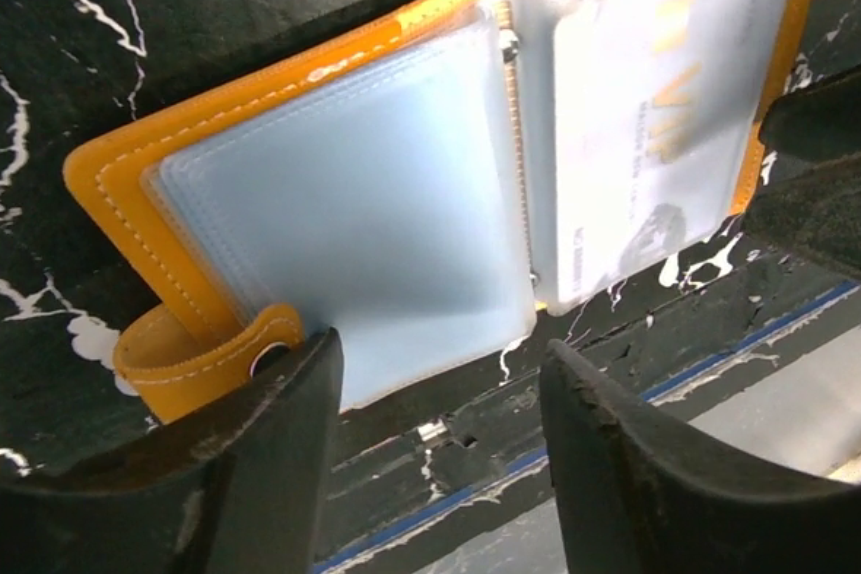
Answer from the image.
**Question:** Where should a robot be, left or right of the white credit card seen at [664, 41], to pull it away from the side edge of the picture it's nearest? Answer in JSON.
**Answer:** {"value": "left"}

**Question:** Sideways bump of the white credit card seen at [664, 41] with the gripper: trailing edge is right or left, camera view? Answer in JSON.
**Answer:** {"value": "left"}

